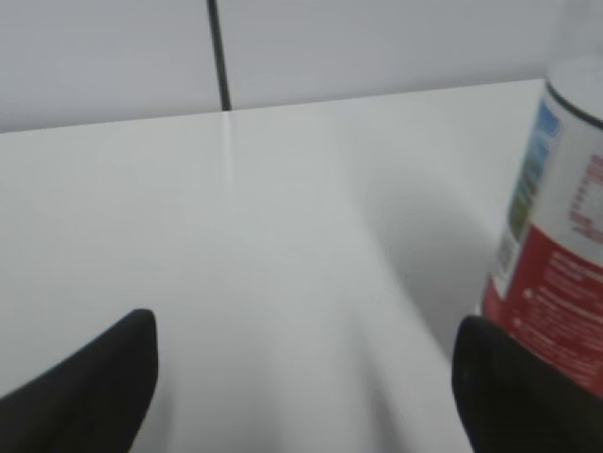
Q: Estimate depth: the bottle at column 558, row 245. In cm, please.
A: 12.5 cm
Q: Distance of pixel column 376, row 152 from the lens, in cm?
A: 34.0 cm
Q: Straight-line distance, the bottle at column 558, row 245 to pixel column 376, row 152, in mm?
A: 222 mm
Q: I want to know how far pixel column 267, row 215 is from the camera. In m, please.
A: 0.279 m
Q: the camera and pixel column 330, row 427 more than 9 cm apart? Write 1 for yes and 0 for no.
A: 1
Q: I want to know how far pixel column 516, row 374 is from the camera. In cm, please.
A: 9.0 cm
